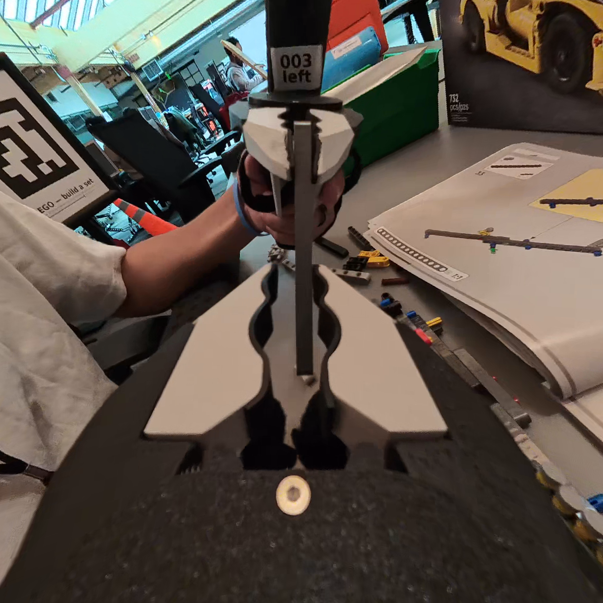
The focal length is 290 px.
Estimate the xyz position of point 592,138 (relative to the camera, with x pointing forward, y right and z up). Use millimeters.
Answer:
(290, 292, 164)

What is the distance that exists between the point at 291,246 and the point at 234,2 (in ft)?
22.875

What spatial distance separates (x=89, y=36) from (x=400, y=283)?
743.6 cm

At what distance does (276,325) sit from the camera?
0.990 ft

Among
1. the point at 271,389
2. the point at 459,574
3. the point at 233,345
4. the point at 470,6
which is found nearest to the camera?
the point at 459,574

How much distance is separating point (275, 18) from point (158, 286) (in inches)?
13.09

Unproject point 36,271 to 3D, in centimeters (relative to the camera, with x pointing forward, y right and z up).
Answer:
(32.2, -30.0, 3.4)

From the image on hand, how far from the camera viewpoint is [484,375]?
6.93 inches

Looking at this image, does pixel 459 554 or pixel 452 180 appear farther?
pixel 452 180

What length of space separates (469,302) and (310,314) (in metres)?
0.118

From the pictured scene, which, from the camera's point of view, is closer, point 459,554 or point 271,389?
point 459,554

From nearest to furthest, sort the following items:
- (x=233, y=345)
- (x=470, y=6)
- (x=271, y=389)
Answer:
(x=233, y=345)
(x=271, y=389)
(x=470, y=6)

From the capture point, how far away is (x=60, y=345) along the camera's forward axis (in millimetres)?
312

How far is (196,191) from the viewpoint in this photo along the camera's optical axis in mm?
1245

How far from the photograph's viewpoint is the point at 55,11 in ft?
14.686

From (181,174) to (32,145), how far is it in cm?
81.1

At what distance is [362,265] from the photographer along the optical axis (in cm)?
30.3

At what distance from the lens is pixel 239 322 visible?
95mm

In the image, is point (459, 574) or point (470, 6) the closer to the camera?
point (459, 574)

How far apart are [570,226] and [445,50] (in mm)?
325

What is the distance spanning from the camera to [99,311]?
39.8 cm

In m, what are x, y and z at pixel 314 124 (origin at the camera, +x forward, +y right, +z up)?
(0.170, 0.007, 0.106)

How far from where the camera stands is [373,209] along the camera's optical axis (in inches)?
14.82
